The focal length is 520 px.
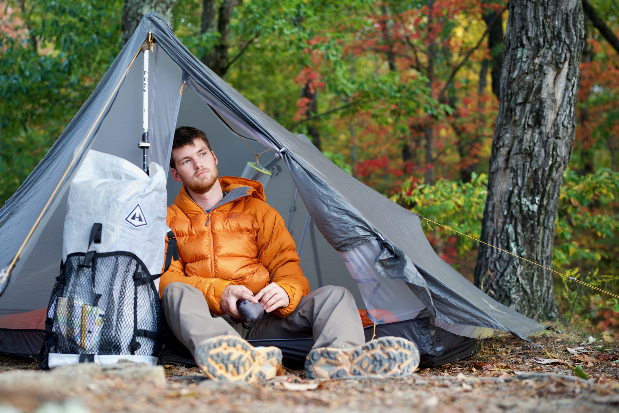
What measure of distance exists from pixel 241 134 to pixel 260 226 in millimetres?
1258

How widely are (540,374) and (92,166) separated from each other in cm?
233

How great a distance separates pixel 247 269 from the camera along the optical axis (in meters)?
2.91

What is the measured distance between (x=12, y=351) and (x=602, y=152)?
544 inches

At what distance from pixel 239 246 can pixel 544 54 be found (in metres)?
2.48

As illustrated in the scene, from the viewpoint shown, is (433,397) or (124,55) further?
(124,55)

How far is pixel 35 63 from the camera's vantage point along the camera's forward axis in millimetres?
6041

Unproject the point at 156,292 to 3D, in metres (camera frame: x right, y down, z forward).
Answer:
(-0.76, 0.42, 2.52)

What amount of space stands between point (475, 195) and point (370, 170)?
4.47 meters

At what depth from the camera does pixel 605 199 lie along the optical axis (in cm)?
583

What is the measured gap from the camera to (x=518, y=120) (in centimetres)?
371

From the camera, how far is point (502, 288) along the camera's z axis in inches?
147

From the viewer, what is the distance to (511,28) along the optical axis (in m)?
3.76

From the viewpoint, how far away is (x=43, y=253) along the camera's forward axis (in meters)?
3.07

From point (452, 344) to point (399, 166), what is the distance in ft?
23.6

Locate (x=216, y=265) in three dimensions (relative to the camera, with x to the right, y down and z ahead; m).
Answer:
(-0.52, 0.33, 2.86)

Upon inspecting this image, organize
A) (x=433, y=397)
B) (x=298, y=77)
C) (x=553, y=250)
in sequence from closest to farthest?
(x=433, y=397), (x=553, y=250), (x=298, y=77)

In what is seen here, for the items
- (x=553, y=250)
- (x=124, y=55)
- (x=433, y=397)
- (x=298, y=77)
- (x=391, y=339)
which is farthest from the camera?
(x=298, y=77)

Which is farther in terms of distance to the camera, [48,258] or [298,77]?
[298,77]

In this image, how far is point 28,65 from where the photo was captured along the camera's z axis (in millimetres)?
5937

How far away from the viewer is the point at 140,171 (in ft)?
8.80

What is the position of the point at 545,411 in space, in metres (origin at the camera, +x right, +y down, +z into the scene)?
(0.71, 0.62, 1.59)

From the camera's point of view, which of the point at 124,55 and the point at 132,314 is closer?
the point at 132,314
